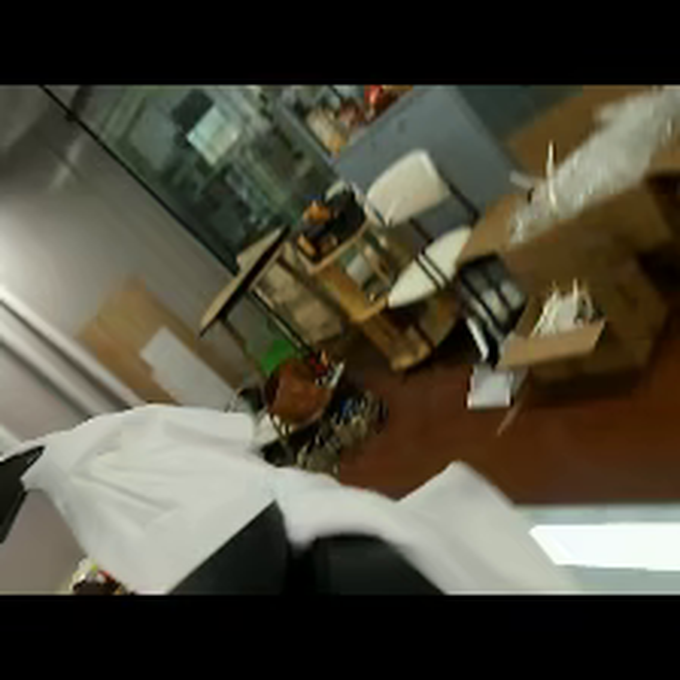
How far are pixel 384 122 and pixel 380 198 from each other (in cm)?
33.6

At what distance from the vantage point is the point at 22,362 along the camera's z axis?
3.03 meters

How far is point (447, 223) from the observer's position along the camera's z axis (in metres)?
2.17

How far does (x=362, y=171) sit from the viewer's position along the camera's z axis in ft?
7.41

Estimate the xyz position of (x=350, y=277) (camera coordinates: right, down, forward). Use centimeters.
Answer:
(18.0, -32.5, 224.8)

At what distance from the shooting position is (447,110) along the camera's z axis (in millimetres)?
2115

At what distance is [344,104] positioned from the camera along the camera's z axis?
2400mm

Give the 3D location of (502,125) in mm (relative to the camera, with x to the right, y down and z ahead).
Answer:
(654, -795, 2197)

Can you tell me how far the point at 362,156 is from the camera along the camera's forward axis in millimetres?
2234

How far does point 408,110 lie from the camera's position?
7.002 ft

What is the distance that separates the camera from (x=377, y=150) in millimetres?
2212

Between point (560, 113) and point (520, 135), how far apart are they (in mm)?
131

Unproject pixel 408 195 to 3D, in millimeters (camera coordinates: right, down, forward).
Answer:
(319, -514, 1960)

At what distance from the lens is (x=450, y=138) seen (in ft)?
7.07
